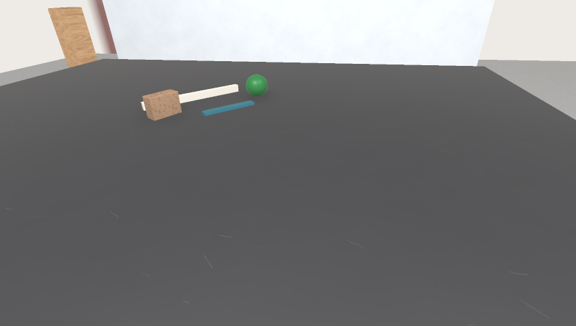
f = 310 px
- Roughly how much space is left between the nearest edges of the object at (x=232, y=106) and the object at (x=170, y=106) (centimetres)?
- 4 cm
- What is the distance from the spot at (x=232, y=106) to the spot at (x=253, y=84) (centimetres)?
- 7 cm
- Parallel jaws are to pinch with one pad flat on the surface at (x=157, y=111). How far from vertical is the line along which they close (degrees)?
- 90°
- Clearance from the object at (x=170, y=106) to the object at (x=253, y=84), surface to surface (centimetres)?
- 13 cm
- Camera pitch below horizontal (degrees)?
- 29°
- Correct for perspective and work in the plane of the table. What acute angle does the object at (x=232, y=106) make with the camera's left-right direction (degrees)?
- 35°
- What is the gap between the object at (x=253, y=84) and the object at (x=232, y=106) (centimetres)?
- 2 cm
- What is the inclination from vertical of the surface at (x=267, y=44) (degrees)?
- 0°
